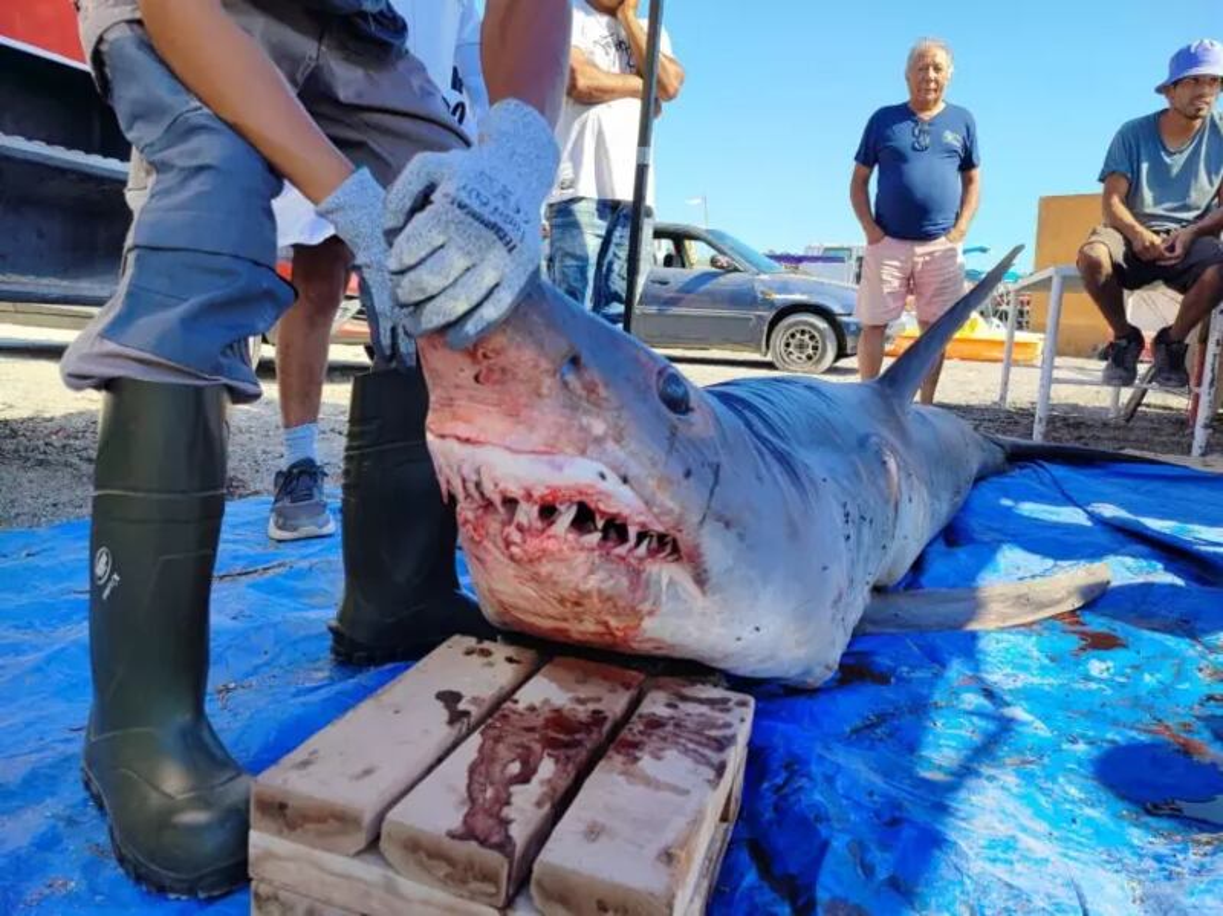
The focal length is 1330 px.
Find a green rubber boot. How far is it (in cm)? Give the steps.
Pixel: (158, 641)
Edge pixels: (149, 384), (171, 893)
Apparent span = √((171 - 149)² + (893 - 384)²) = 509 px
Physical span ≈ 39.4 cm
Depth = focal length × physical span / apparent span = 1330 × 39.4 / 509 = 103.0 cm
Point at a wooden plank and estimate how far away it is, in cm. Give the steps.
Pixel: (386, 747)
Edge pixels: (263, 832), (523, 649)
Apparent span = √((523 - 263)² + (832 - 649)²) = 318 px
Physical span ≈ 23.1 cm
Depth = focal length × physical span / apparent span = 1330 × 23.1 / 318 = 96.6 cm
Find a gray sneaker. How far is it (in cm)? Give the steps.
Pixel: (300, 503)
Edge pixels: (295, 540), (304, 459)
Apparent span = √((304 - 295)² + (540 - 459)²) = 81 px
Physical span ≈ 11.8 cm
Depth = focal length × physical span / apparent span = 1330 × 11.8 / 81 = 193.8 cm
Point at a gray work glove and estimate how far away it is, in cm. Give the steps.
Pixel: (471, 225)
Edge pixels: (422, 332), (523, 103)
Apparent span = √((523 - 422)² + (332 - 103)²) = 250 px
Physical span ≈ 17.3 cm
Depth = focal length × physical span / apparent span = 1330 × 17.3 / 250 = 92.0 cm
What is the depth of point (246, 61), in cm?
105.6
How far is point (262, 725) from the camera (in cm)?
121.0
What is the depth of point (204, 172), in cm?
107.2
